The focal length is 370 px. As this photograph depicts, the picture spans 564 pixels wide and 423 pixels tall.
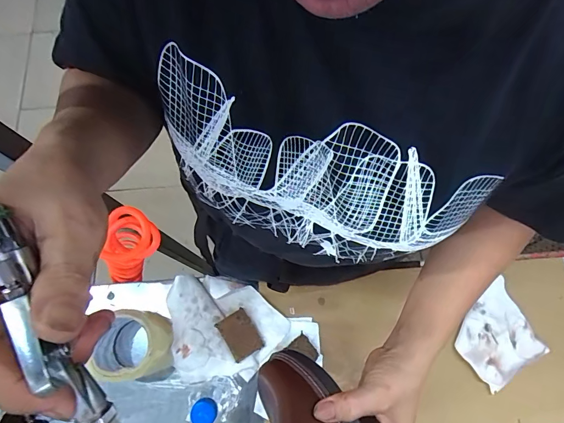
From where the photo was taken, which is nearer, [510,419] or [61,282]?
[61,282]

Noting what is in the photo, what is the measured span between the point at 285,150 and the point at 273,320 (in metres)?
0.376

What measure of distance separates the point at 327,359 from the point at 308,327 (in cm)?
5.3

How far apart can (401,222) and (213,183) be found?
0.473ft

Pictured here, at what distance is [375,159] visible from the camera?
9.57 inches

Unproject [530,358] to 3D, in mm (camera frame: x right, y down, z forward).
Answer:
(374, 221, 542)

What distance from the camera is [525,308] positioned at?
575 mm

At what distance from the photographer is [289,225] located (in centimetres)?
31.7

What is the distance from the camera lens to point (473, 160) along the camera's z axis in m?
0.235

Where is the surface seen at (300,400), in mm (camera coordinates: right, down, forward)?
(16, 162, 314)

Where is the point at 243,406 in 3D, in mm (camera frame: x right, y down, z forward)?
(-57, 294, 550)

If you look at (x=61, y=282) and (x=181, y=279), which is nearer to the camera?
(x=61, y=282)

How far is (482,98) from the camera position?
0.676 ft

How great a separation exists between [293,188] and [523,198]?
0.179m

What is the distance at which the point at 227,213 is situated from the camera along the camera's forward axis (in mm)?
323

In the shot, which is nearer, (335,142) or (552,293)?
(335,142)

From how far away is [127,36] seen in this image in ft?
0.874

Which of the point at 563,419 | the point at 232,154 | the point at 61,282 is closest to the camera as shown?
the point at 61,282

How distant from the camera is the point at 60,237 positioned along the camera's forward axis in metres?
0.171

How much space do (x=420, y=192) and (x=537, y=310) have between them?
475 mm

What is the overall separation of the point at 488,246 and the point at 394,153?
0.205 meters

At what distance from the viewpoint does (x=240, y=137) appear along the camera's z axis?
0.839 ft

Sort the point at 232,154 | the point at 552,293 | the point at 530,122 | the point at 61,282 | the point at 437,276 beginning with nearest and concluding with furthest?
the point at 61,282 → the point at 530,122 → the point at 232,154 → the point at 437,276 → the point at 552,293
